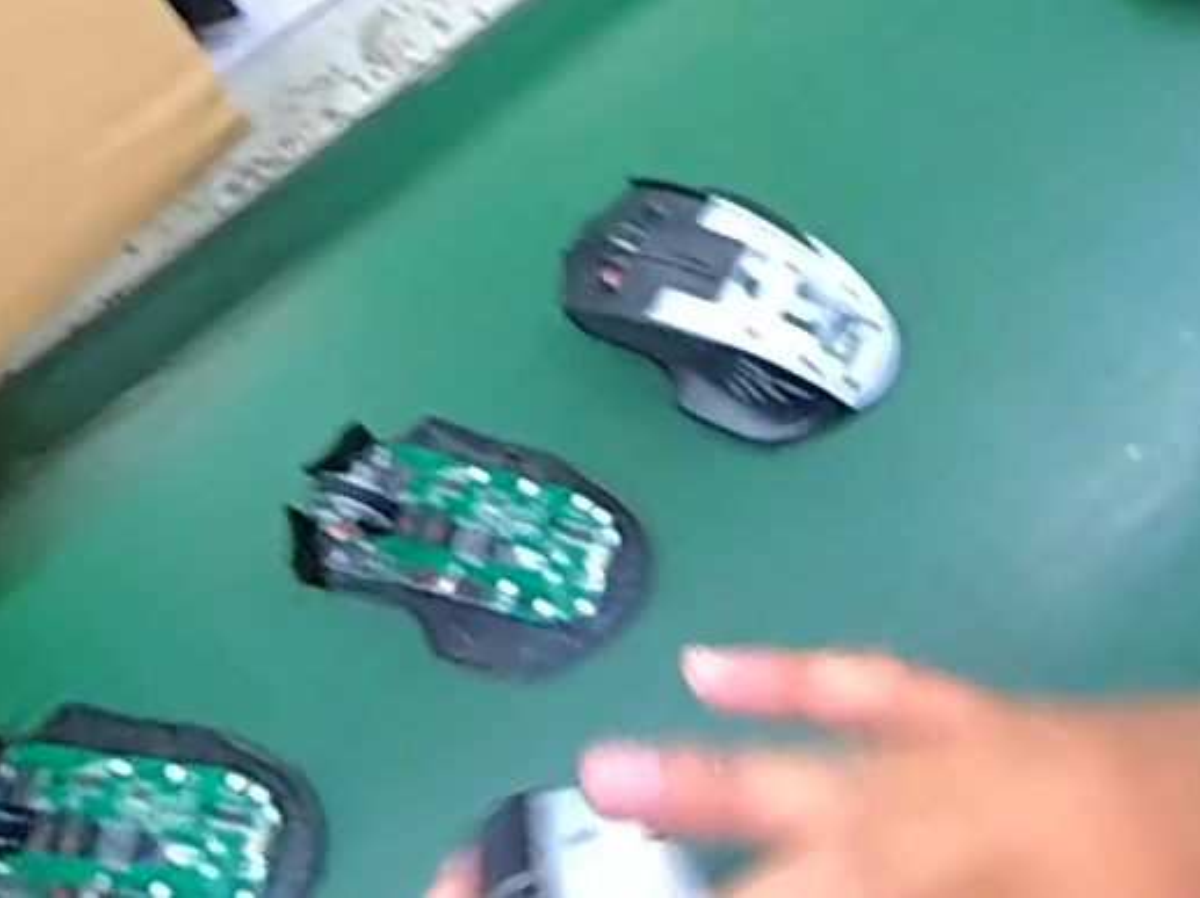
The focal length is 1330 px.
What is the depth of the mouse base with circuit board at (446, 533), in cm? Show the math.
Edge pixels: (309, 463), (622, 632)
Physical size: about 11.7 cm
Apparent size = sqrt((622 - 309)^2 + (632 - 463)^2) = 356 px
Depth = focal length * physical size / apparent size = 1330 * 11.7 / 356 = 43.7 cm
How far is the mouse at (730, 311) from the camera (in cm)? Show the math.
Edge pixels: (606, 204), (867, 410)
Physical size: about 11.4 cm
Apparent size = sqrt((867 - 606)^2 + (410 - 204)^2) = 333 px
Depth = focal length * physical size / apparent size = 1330 * 11.4 / 333 = 45.5 cm
